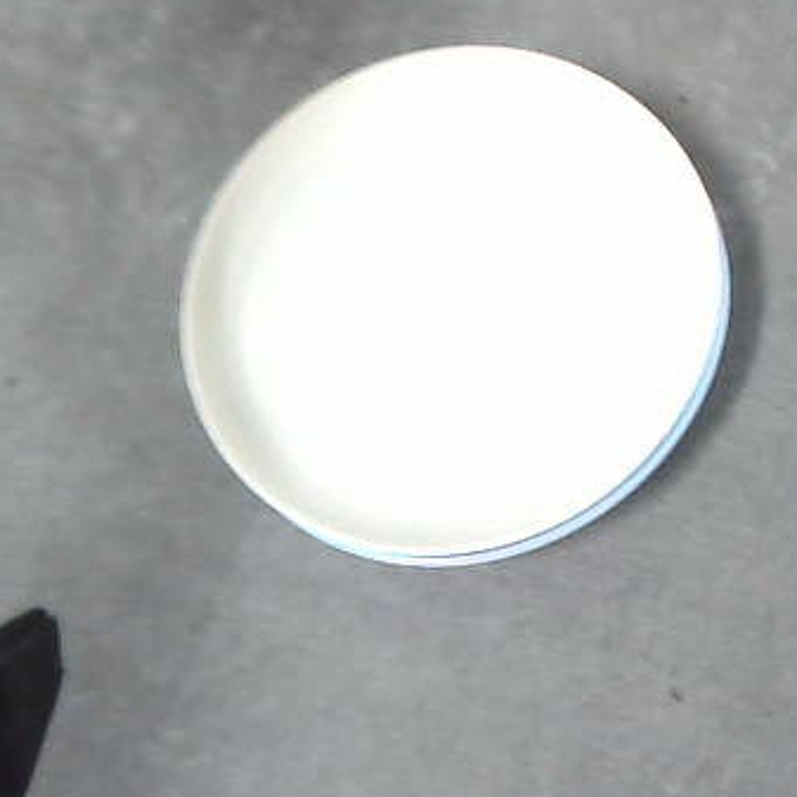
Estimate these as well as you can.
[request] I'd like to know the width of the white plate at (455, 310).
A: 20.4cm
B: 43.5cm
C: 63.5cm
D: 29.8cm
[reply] A: 20.4cm
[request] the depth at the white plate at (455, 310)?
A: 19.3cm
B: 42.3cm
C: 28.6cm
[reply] B: 42.3cm
